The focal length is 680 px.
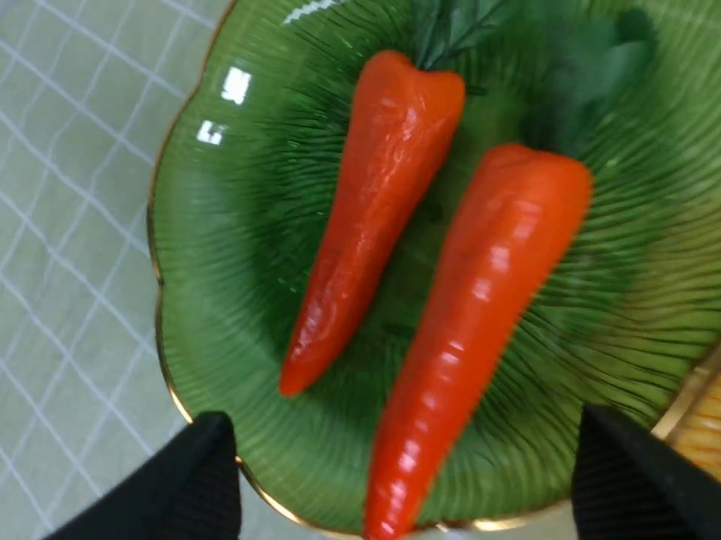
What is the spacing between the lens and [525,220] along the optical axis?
22.3 cm

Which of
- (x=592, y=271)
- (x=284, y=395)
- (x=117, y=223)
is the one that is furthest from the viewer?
(x=117, y=223)

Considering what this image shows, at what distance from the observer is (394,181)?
0.894 ft

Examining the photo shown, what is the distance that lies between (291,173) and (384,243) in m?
0.079

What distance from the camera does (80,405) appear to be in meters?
0.396

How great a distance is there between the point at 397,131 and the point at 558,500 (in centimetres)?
14.7

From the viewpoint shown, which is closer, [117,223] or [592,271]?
[592,271]

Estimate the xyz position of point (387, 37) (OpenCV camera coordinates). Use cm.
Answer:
(1.2, -10.3, 30.3)

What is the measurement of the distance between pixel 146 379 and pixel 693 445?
0.889ft

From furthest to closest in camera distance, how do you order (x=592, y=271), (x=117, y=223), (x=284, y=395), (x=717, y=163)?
(x=117, y=223) → (x=284, y=395) → (x=592, y=271) → (x=717, y=163)

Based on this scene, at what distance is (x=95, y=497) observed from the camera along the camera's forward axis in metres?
0.378

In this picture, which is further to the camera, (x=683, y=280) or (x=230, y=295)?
(x=230, y=295)

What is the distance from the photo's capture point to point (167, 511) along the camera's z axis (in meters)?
0.087

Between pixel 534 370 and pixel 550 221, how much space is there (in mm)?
62

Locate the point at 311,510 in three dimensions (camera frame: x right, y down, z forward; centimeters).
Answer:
(-1.9, 9.2, 26.0)

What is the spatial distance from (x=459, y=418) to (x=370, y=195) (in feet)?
0.312

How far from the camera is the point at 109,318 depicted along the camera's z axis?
0.394 m

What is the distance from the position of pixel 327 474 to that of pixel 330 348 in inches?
2.06

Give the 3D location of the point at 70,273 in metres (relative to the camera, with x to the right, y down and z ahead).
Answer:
(-0.175, 0.002, 0.419)

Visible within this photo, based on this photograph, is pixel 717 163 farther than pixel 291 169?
No

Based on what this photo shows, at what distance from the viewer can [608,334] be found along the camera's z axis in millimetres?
233

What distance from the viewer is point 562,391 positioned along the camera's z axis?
0.239m

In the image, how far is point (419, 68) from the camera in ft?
0.915
